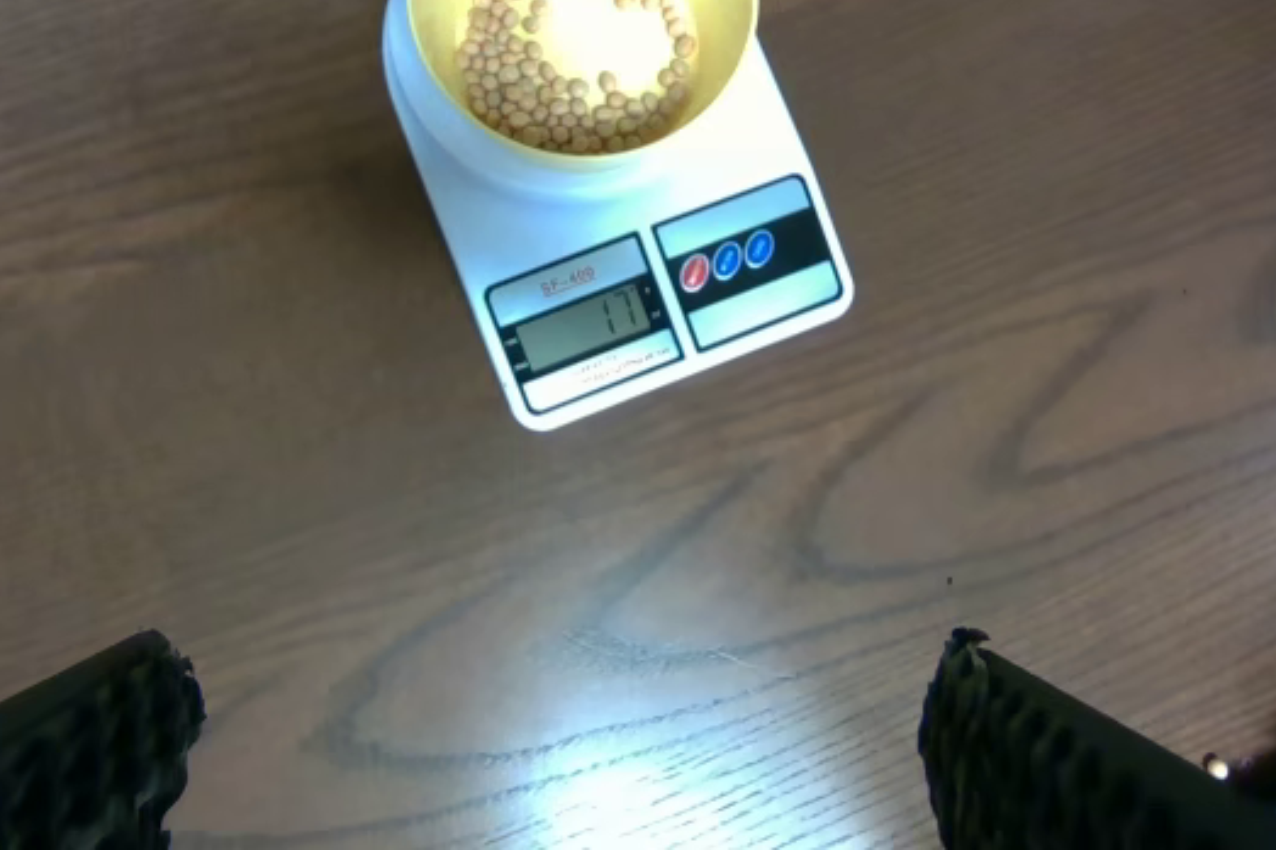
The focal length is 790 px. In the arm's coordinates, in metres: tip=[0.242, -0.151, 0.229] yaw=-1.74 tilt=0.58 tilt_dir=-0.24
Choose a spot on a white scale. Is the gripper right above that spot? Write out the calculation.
White scale: pixel (651, 266)
Where the gripper would land: (538, 560)
Error right in the image ≈ 0.045 m
Error up in the image ≈ 0.119 m
Image right, in the arm's axes = (cos(yaw), sin(yaw)) = (cos(-1.74), sin(-1.74)) = (-0.168, -0.986)
Image up, in the arm's axes = (-sin(yaw), cos(yaw)) = (0.986, -0.168)
Move = error right × image right + error up × image up = 0.045 × (-0.168, -0.986) + 0.119 × (0.986, -0.168) = (0.110, -0.064) m
Target = tip + move = (0.242, -0.151) + (0.110, -0.064) = (0.352, -0.215) m
Distance to move = √(0.110² + (-0.064)²) = 0.127 m
Lined up (within 0.02 m)? 0.127 ≥ 0.02, so no
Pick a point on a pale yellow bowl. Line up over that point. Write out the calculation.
Pale yellow bowl: pixel (629, 47)
Where the gripper would land: (538, 560)
Error right in the image ≈ 0.033 m
Error up in the image ≈ 0.199 m
Image right, in the arm's axes = (cos(yaw), sin(yaw)) = (cos(-1.74), sin(-1.74)) = (-0.168, -0.986)
Image up, in the arm's axes = (-sin(yaw), cos(yaw)) = (0.986, -0.168)
Move = error right × image right + error up × image up = 0.033 × (-0.168, -0.986) + 0.199 × (0.986, -0.168) = (0.191, -0.066) m
Target = tip + move = (0.242, -0.151) + (0.191, -0.066) = (0.433, -0.217) m
Distance to move = √(0.191² + (-0.066)²) = 0.202 m
Lined up before moving (within 0.02 m)? 0.202 ≥ 0.02, so no
